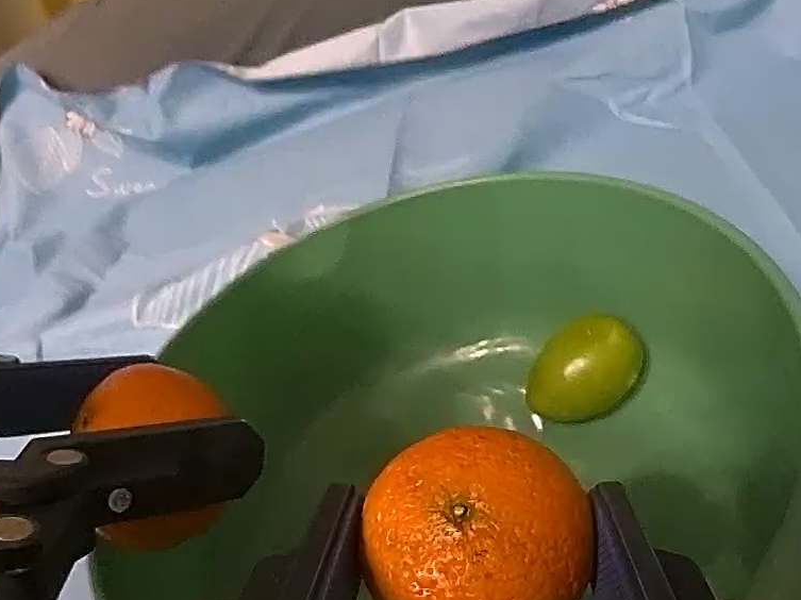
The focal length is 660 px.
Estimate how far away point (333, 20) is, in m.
0.541
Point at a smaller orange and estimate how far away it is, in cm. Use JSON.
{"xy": [476, 525], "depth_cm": 9.8}
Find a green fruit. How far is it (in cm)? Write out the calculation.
Position in the image: (587, 366)
Opposite edges: (556, 420), (617, 318)
Apparent size = √((617 − 556)² + (420 − 318)²) = 119 px
Real size ≈ 4.2 cm
Distance = focal length × real size / apparent size = 660 × 4.2 / 119 = 23.3 cm
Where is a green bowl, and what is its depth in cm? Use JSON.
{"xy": [399, 323], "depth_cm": 26.2}
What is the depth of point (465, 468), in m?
0.105
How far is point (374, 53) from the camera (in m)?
0.533
